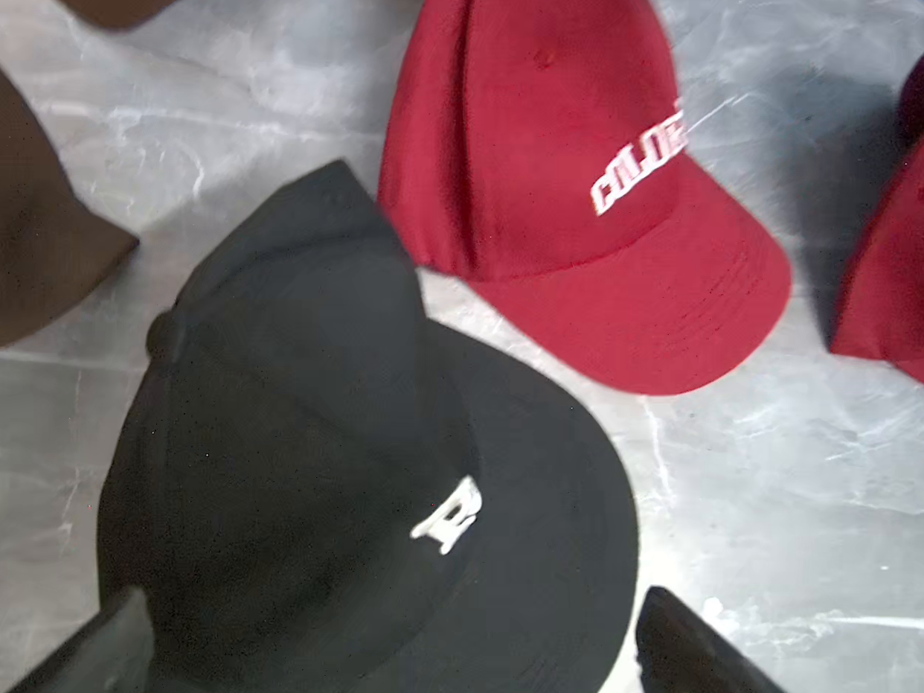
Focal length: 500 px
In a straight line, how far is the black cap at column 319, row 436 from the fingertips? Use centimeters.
5.7
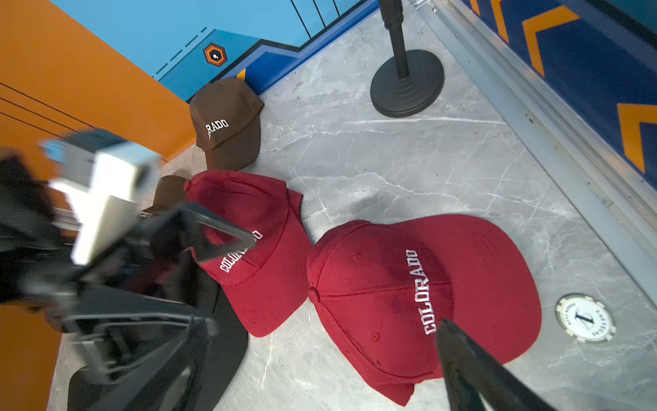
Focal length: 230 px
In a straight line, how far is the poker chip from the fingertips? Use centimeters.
28.9
